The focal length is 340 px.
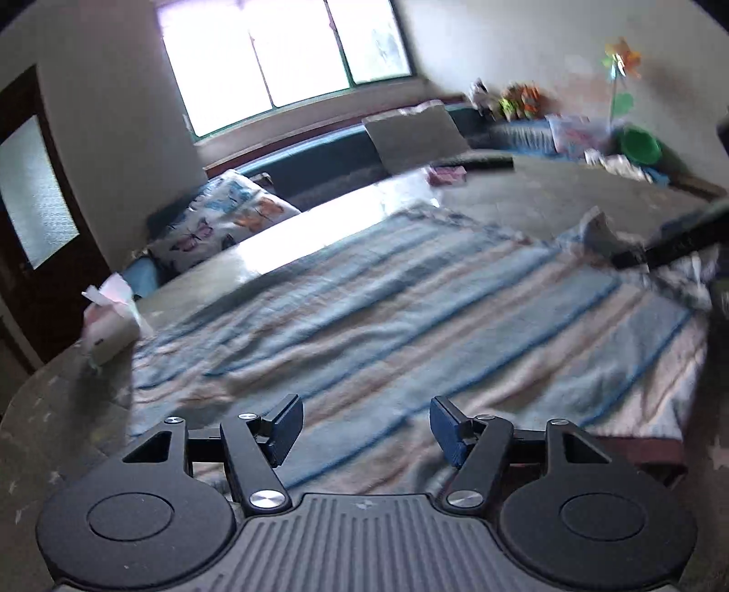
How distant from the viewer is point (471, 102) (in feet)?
6.802

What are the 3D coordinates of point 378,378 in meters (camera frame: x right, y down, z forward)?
(0.008, 0.037, 0.216)

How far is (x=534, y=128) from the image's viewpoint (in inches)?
65.64

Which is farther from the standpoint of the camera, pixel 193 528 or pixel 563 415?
pixel 563 415

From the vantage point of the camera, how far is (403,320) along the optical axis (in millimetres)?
258

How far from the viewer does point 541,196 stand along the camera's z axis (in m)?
0.400

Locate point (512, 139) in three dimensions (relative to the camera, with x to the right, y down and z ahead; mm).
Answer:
(978, -1217, 1876)

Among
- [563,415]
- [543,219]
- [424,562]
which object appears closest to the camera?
[424,562]

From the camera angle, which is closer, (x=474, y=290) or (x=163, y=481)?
(x=163, y=481)

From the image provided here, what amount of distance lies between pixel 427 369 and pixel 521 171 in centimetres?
47.3

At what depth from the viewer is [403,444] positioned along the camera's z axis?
0.551ft

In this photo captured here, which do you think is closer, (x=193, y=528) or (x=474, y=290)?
(x=193, y=528)

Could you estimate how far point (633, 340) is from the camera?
16.5cm

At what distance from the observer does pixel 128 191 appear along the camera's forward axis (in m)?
1.456

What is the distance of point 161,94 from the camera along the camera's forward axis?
1.314 m

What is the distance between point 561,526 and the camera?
0.046 meters

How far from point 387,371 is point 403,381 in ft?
0.051

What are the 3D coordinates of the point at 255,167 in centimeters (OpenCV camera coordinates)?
(-61.2, -84.2, 165.0)

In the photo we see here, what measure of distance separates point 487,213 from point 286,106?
256.1 centimetres

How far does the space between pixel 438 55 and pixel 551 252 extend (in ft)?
9.661

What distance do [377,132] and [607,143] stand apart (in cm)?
132.3

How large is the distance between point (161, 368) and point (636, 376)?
0.396 meters

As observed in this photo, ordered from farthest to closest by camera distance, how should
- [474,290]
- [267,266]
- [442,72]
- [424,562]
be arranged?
[442,72]
[267,266]
[474,290]
[424,562]
